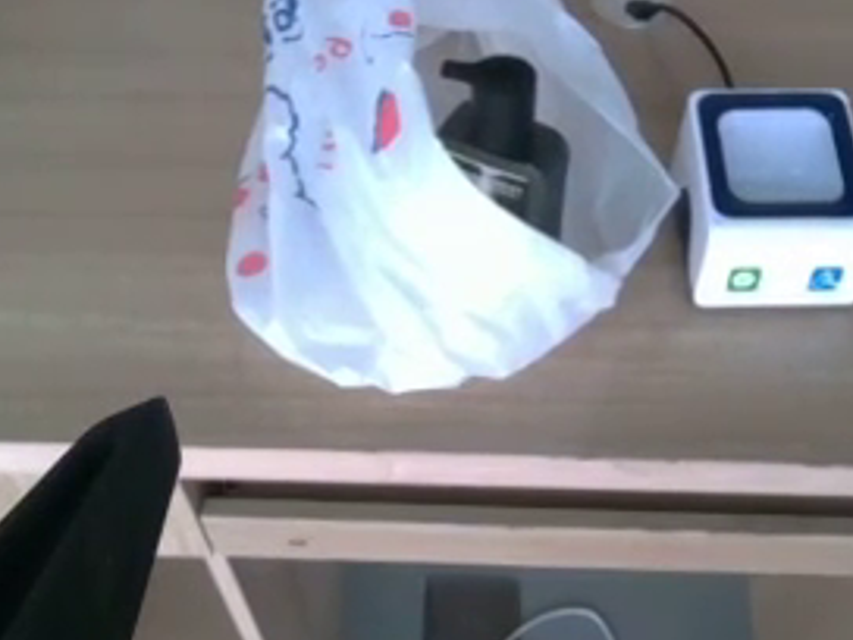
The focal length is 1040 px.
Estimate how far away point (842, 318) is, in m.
0.57
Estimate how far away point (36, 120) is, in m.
0.65
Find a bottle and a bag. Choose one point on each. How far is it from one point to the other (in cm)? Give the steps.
Bottle: pixel (509, 149), depth: about 48.9 cm
Bag: pixel (409, 293), depth: about 48.2 cm
Gap in the image plane: about 8.4 cm
Depth gap = 48.9 - 48.2 = 0.7 cm
Total distance = sqrt(gap in the image plane^2 + depth gap^2) = sqrt(8.4^2 + 0.7^2) = 8.4 cm
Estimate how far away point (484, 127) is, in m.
0.48
